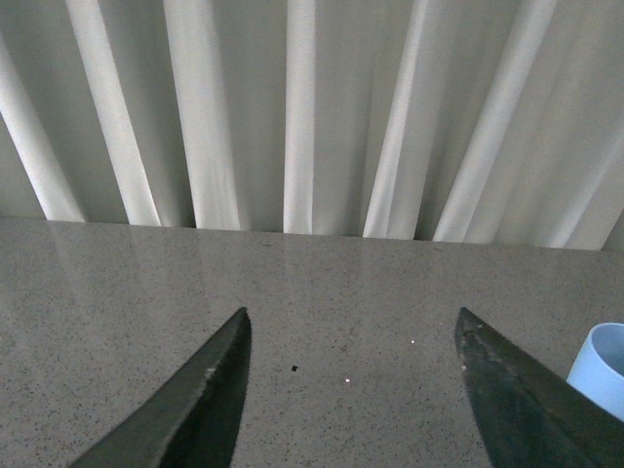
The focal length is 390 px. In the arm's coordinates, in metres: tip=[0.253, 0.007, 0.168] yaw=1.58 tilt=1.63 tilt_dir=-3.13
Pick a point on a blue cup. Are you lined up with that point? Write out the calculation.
Blue cup: pixel (597, 374)
Spot straight below the gripper: below the image
Gap right in the image ≈ 0.228 m
Gap up in the image ≈ 0.150 m
Image right, in the arm's axes = (cos(yaw), sin(yaw)) = (cos(1.58), sin(1.58)) = (-0.009, 1.000)
Image up, in the arm's axes = (-sin(yaw), cos(yaw)) = (-1.000, -0.009)
Move = gap right × image right + gap up × image up = 0.228 × (-0.009, 1.000) + 0.150 × (-1.000, -0.009) = (-0.152, 0.227) m
Target = tip + move = (0.253, 0.007) + (-0.152, 0.227) = (0.101, 0.234) m
Distance to move = √((-0.152)² + 0.227²) = 0.273 m
Lined up (within 0.02 m)? 0.273 ≥ 0.02, so no
